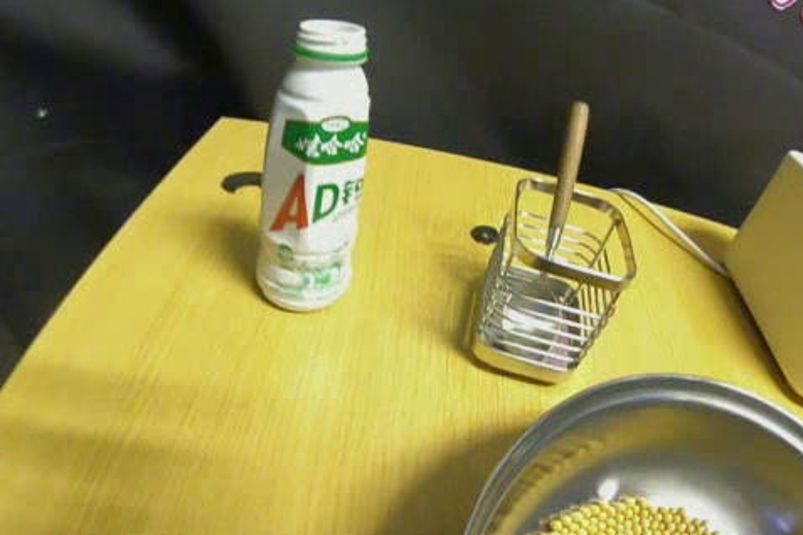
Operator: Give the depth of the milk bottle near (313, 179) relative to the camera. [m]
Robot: 0.281 meters from the camera.
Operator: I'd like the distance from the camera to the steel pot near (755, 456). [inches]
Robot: Somewhere near 9.9 inches.
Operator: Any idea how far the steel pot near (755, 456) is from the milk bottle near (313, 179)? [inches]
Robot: Around 12.5 inches, point to point.
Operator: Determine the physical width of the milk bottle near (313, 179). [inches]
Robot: Around 2.2 inches, I'd say.
